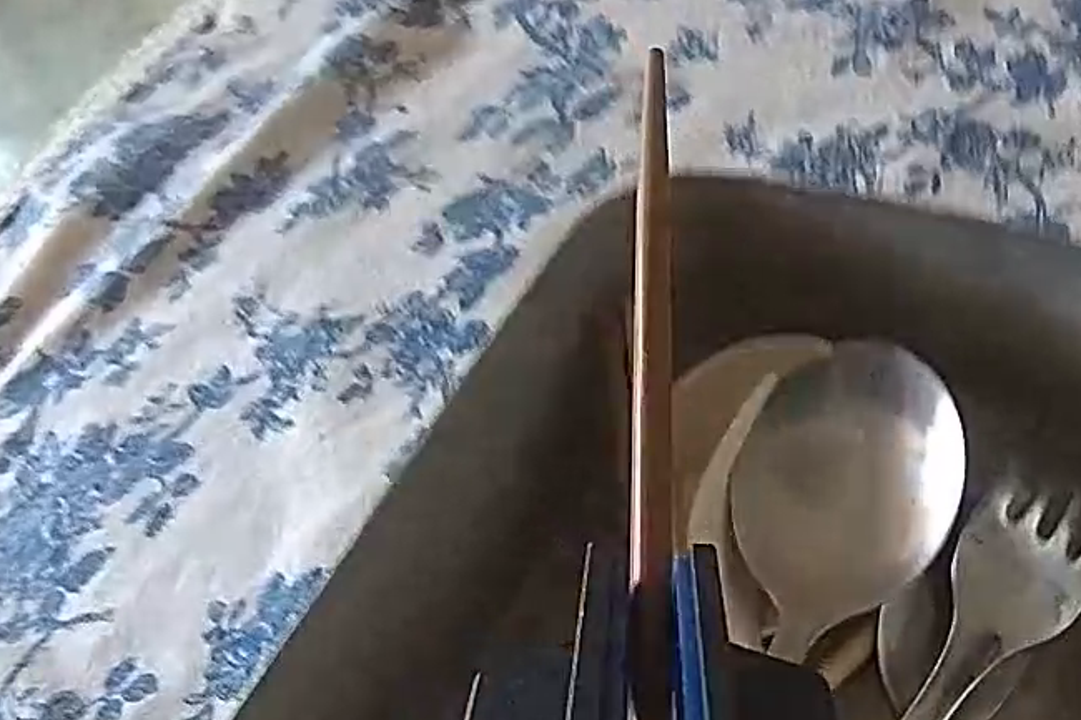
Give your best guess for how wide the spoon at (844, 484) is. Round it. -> 5 cm
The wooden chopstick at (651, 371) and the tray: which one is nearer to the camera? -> The wooden chopstick
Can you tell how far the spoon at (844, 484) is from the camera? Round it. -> 18 cm
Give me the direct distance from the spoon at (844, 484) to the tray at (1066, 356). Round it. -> 5 cm
